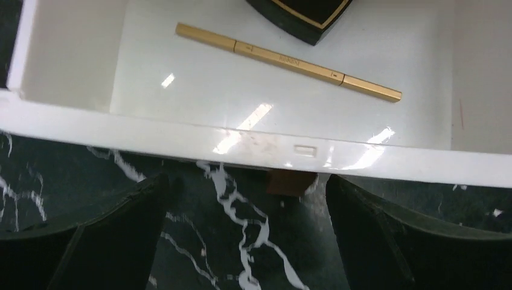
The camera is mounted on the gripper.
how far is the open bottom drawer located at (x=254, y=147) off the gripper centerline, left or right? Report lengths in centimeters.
0.4cm right.
